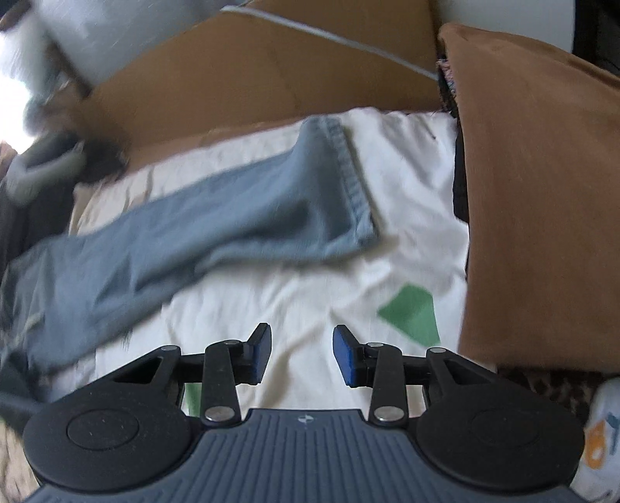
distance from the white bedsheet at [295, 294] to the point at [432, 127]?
That's roughly 26.1 cm.
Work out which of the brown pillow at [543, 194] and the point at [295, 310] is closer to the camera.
The nearer one is the brown pillow at [543, 194].
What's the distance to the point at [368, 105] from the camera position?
That's 37.1 cm.
